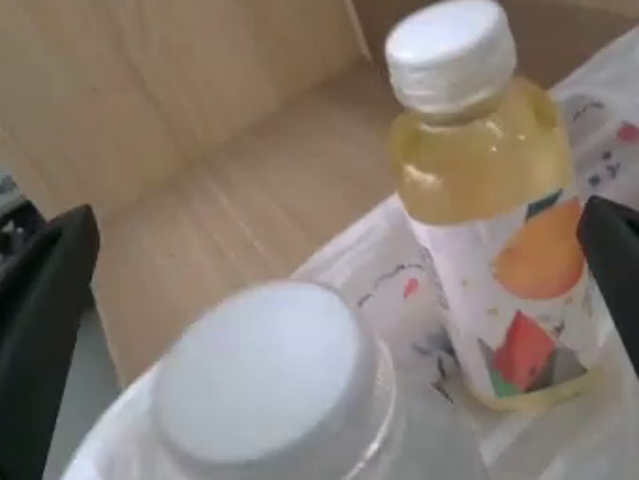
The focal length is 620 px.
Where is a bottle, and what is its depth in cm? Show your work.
Pixel: (482, 155)
Edge pixels: (412, 221), (574, 187)
Apparent span = sqrt((574 - 412)^2 + (221 - 187)^2) = 166 px
Physical span ≈ 5.7 cm
Distance = focal length * physical span / apparent span = 620 * 5.7 / 166 = 21.3 cm
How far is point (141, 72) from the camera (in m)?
0.551
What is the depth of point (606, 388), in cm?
29.0
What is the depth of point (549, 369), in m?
0.266
